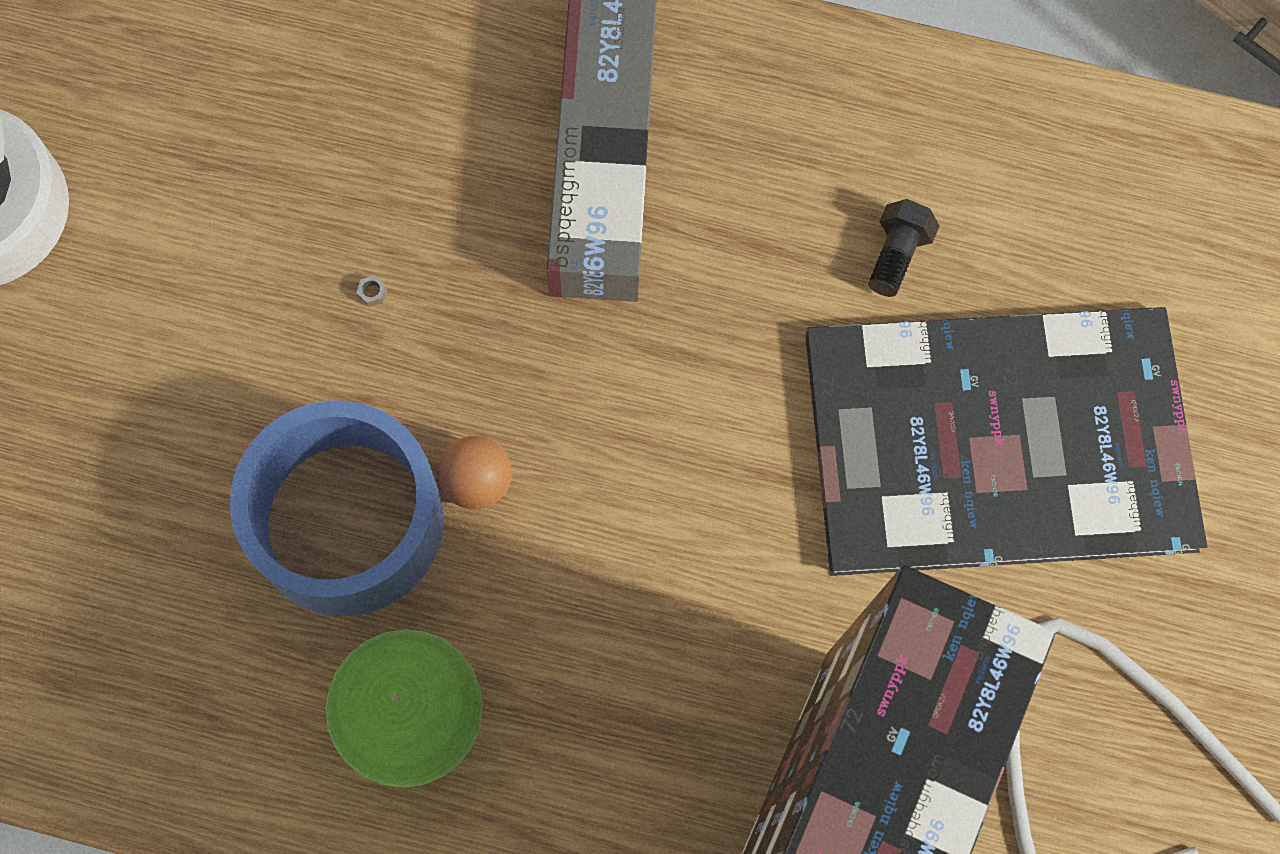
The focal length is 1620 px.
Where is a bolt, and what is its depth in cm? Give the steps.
Location: (901, 243)
Opposite edges: (879, 294), (918, 203)
Apparent size = √((918 - 879)² + (294 - 203)²) = 99 px
Actual size ≈ 4.9 cm
Distance = focal length · actual size / apparent size = 1620 · 4.9 / 99 = 80.2 cm
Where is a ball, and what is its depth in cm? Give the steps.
Location: (474, 472)
Opposite edges: (437, 472), (511, 472)
Apparent size = 511 - 437 = 74 px
Actual size ≈ 3.4 cm
Distance = focal length · actual size / apparent size = 1620 · 3.4 / 74 = 74.4 cm
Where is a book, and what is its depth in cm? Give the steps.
Location: (1002, 441)
Opposite edges: (817, 451), (1186, 428)
Apparent size = √((1186 - 817)² + (451 - 428)²) = 370 px
Actual size ≈ 18.1 cm
Distance = focal length · actual size / apparent size = 1620 · 18.1 / 370 = 79.2 cm
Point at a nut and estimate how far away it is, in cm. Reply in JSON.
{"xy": [368, 283], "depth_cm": 80.9}
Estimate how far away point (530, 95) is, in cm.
84.6
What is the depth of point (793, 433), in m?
0.796
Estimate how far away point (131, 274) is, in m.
0.812
